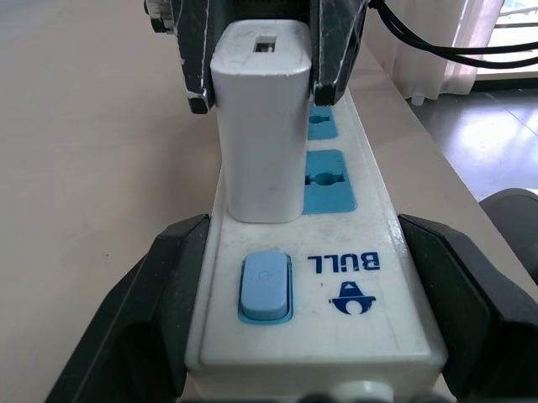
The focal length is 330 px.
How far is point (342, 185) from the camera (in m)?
0.10
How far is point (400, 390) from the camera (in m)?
0.07
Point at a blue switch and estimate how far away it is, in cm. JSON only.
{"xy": [266, 288], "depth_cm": 7.6}
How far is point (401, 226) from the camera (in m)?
0.10
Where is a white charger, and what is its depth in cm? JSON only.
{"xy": [261, 135], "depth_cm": 7.3}
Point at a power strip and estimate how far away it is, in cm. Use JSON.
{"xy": [337, 278], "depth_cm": 7.6}
